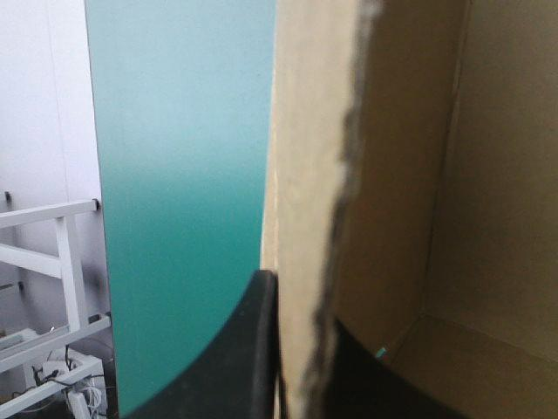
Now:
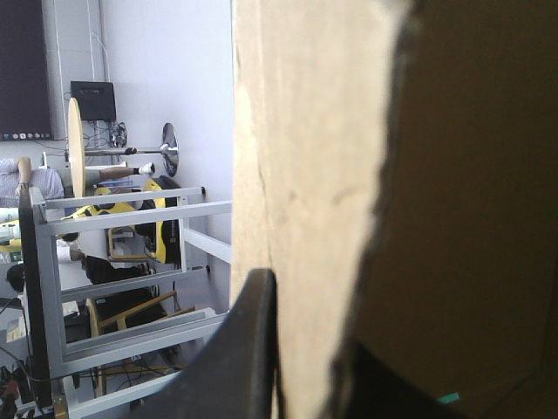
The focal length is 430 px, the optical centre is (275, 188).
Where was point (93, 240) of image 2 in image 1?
out of view
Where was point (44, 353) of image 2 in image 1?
out of view
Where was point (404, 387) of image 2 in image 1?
on the gripper
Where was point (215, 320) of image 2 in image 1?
[69, 330]
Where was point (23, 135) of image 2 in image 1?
out of view
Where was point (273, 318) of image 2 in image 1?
on the gripper
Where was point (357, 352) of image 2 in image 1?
on the gripper
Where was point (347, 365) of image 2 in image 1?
on the gripper
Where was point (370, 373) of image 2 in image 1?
on the gripper
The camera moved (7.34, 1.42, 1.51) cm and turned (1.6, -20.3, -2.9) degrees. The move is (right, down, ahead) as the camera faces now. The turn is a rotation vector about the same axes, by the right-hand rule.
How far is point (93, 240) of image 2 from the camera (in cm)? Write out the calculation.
Same point in image 1: out of view, so can't triangulate
Depth by eye ≈ 419.8 cm
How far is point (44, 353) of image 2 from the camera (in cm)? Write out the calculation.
Same point in image 1: out of view, so can't triangulate
Depth by eye ≈ 199.2 cm
